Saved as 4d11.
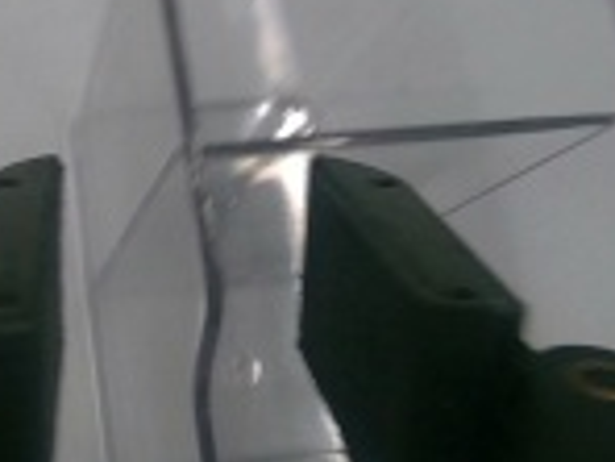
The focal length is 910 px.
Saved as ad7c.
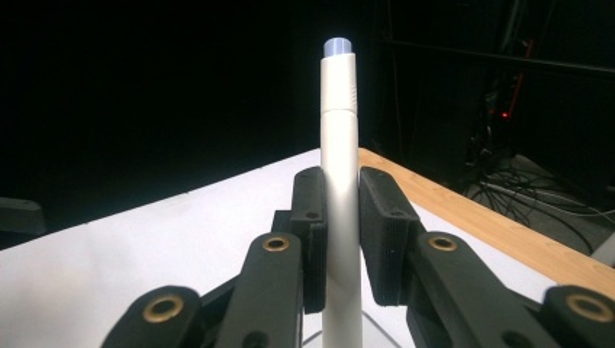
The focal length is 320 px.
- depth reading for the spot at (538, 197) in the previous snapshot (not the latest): 24 cm
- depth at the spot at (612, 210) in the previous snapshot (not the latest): 25 cm
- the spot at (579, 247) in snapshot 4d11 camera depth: 24 cm
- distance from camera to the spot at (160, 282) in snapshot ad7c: 33 cm
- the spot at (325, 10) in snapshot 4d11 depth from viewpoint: 24 cm
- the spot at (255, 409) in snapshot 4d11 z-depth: 22 cm
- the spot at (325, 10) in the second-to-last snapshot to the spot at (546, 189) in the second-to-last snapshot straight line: 7 cm
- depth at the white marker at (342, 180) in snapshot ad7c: 9 cm
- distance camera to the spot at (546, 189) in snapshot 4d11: 25 cm
